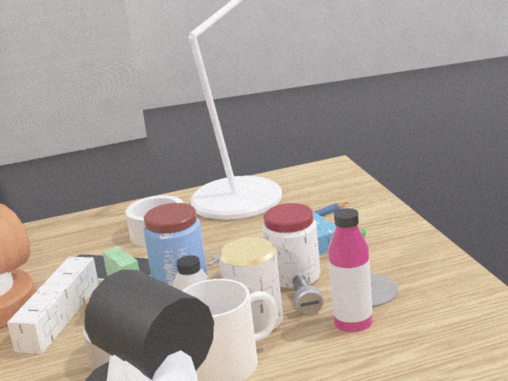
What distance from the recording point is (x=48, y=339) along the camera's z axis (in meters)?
1.123

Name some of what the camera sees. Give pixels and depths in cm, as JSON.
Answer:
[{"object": "can", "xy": [254, 274], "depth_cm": 105.7}, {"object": "mug", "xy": [231, 329], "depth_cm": 97.9}]

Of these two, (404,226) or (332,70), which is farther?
(332,70)

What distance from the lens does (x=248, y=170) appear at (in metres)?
3.574

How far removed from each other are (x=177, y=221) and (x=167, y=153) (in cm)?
272.8

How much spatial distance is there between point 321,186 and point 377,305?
42.7cm

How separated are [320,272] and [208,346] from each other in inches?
21.49

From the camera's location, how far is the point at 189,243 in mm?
1174

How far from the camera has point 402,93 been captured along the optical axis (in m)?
4.328

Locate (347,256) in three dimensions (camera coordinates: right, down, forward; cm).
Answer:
(11.5, 8.1, 103.8)

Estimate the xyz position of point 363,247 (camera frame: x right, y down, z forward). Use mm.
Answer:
(135, 70, 1044)

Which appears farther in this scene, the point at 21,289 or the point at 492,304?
the point at 21,289

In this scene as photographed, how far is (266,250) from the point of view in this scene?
1075 mm

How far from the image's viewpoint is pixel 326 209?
1.403 meters

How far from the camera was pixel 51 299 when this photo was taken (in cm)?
114.3

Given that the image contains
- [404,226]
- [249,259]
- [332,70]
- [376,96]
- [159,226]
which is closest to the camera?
[249,259]

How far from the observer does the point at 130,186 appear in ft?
11.610

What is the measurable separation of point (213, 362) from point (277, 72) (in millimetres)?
3685
